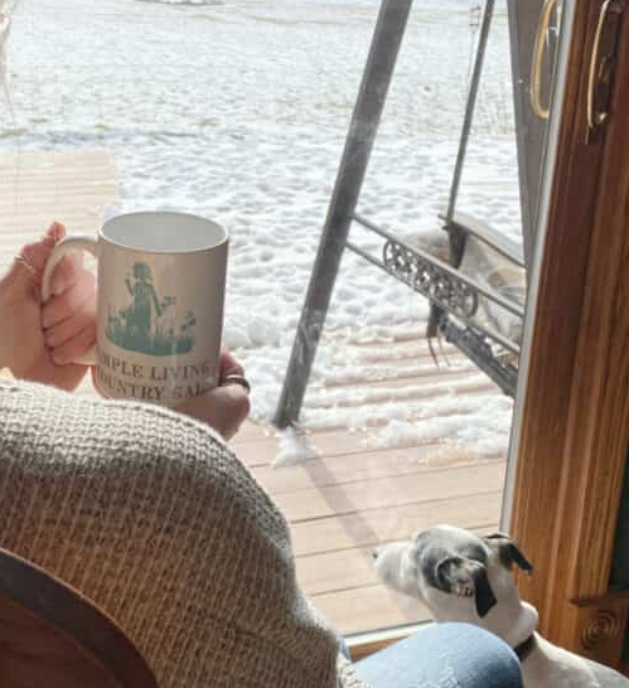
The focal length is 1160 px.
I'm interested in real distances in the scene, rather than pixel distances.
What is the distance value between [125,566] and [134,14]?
37.9 inches

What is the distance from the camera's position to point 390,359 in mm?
1767

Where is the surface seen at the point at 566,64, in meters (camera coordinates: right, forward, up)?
(0.31, 1.48, 0.35)

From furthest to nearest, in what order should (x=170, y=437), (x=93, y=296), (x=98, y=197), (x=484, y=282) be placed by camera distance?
1. (x=484, y=282)
2. (x=98, y=197)
3. (x=93, y=296)
4. (x=170, y=437)

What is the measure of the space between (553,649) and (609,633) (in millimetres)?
315

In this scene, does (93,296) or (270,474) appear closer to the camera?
(93,296)

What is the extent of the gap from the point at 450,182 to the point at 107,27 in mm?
574

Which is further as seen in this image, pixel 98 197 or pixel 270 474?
pixel 270 474

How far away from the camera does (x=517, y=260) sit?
167cm

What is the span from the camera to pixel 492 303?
170 centimetres

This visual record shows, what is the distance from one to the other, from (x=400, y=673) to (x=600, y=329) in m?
0.76

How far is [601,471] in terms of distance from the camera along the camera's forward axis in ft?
5.43

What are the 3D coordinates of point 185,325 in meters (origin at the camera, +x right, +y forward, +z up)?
(-0.09, 0.77, 0.01)

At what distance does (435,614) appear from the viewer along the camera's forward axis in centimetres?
145

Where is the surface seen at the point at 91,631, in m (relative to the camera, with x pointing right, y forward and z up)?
(-0.07, 0.38, -0.10)

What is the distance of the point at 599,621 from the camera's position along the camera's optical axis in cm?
174

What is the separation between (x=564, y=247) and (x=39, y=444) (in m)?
1.16

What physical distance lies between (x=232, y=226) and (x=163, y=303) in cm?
86

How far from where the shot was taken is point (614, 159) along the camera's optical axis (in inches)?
59.0

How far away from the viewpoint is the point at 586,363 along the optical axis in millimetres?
1602

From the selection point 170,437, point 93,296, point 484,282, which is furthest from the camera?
point 484,282

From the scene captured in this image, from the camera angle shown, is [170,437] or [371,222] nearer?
[170,437]

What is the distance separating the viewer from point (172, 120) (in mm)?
1459
